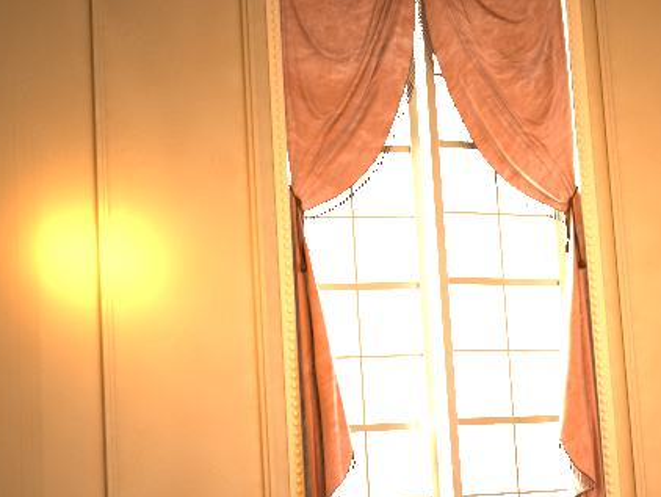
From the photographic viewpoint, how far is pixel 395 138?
630 cm

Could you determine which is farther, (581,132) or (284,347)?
(581,132)

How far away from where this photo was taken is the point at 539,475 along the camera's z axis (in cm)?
604

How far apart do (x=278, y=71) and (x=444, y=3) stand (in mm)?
853

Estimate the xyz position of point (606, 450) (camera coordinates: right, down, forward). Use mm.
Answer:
(1191, 871, 5877)

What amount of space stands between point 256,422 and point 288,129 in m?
1.25

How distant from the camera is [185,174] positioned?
5.69 m

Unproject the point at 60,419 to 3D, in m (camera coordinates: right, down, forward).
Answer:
(-0.98, 0.63, 5.18)

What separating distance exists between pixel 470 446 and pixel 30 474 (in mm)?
1899

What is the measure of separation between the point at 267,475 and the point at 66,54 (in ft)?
5.93

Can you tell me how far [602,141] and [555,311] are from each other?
789 mm

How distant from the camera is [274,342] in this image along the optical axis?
571 centimetres

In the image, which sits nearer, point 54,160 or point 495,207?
point 54,160

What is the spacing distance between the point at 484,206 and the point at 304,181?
863 mm

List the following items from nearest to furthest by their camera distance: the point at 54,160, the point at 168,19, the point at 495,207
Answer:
the point at 54,160 < the point at 168,19 < the point at 495,207

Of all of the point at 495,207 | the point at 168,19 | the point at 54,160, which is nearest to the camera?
the point at 54,160

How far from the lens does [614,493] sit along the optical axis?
5.84 m

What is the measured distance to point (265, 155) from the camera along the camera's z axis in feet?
19.3

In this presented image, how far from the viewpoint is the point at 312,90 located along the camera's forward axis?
6.00 metres

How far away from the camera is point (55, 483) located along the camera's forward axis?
16.8ft

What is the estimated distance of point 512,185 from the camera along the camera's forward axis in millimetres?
6144

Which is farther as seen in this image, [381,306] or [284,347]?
[381,306]

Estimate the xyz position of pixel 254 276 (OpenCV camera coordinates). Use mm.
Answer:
(-305, 117, 5725)
